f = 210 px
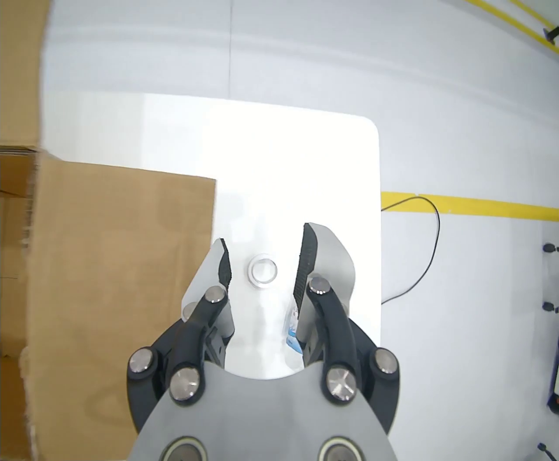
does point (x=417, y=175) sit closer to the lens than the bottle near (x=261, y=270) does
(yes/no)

no

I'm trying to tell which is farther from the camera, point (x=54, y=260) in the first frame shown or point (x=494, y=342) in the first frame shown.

point (x=494, y=342) in the first frame shown

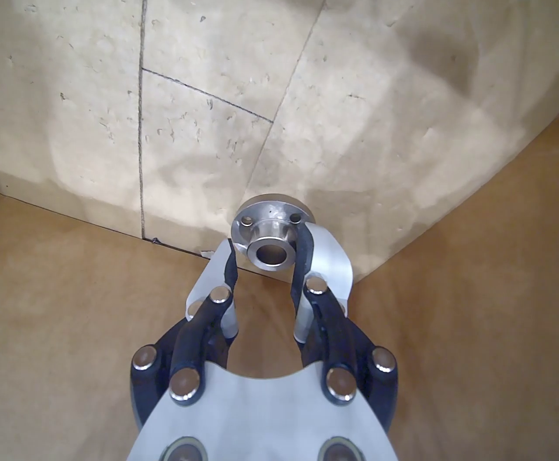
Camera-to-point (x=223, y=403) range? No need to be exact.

6 cm

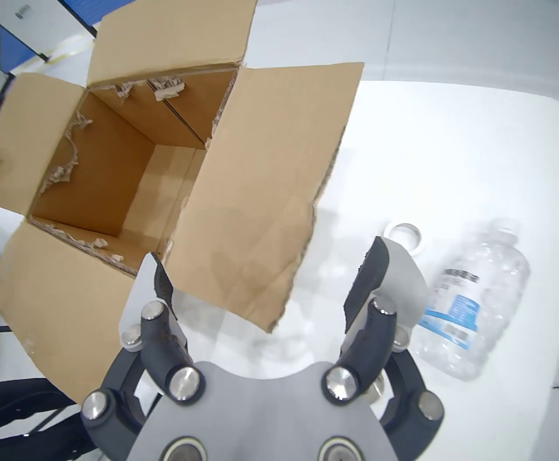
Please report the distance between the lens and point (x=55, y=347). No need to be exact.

20 cm

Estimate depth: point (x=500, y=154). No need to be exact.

26 cm

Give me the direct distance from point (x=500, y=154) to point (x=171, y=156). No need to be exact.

55 cm

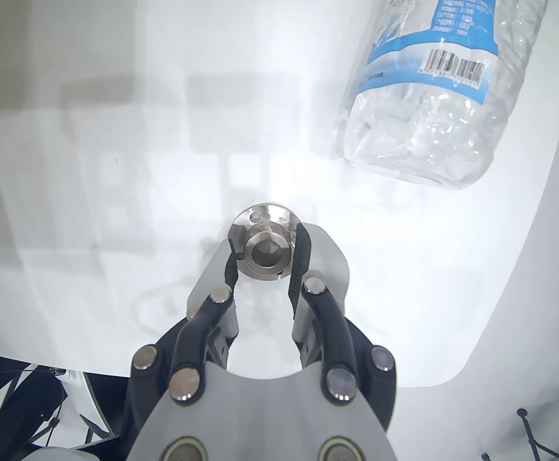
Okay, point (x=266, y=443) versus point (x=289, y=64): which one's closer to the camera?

point (x=266, y=443)

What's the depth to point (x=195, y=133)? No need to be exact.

14 cm

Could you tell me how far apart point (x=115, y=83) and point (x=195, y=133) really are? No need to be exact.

6 cm

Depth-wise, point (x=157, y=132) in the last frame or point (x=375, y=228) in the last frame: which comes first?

point (x=157, y=132) in the last frame

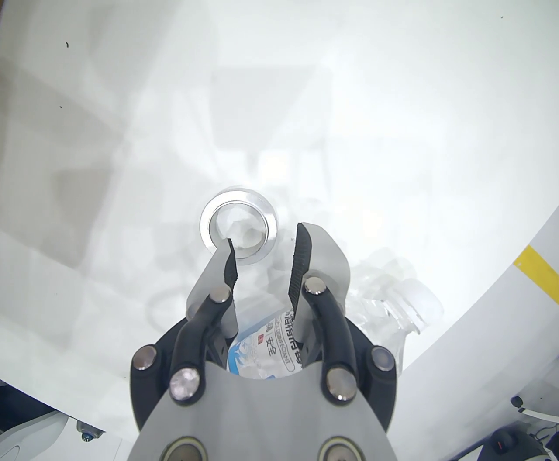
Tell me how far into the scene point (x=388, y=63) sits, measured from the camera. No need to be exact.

12 cm

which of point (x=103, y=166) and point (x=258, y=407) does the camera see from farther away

point (x=103, y=166)

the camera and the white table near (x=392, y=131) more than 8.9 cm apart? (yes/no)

yes

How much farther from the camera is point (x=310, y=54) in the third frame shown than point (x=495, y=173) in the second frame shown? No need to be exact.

105 cm

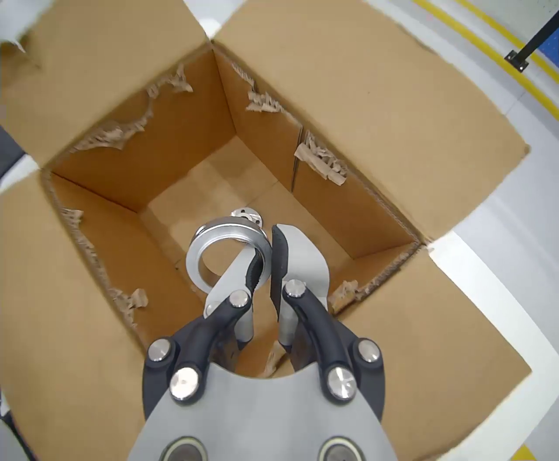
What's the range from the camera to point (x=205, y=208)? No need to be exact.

36 cm

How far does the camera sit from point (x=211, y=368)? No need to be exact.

7 cm

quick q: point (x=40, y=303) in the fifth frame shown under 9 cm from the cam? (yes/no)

no

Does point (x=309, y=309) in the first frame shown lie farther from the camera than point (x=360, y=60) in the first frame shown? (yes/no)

no

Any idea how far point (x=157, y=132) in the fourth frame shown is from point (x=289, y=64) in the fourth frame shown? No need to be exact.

9 cm

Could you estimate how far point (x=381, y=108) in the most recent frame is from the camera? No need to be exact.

17 cm

